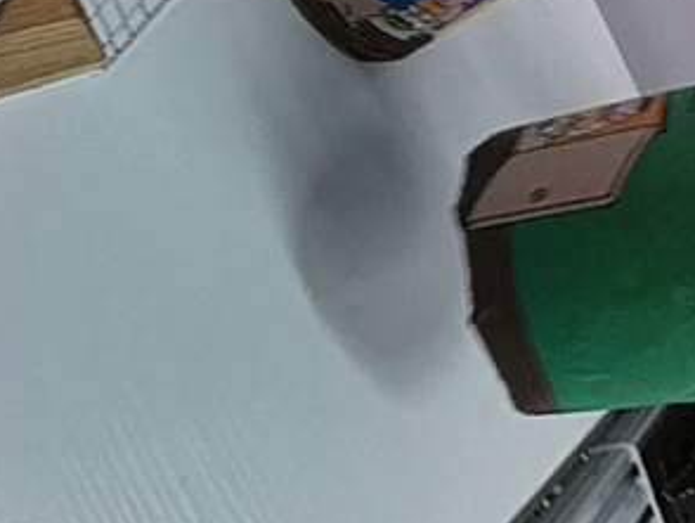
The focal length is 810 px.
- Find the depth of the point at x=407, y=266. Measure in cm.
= 38.1
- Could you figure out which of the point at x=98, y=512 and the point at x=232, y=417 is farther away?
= point at x=232, y=417
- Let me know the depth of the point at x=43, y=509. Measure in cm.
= 23.9
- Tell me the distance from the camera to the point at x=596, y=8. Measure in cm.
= 61.4
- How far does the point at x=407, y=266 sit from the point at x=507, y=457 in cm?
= 11.1
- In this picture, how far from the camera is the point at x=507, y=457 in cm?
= 39.6
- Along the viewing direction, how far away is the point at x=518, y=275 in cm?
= 27.3
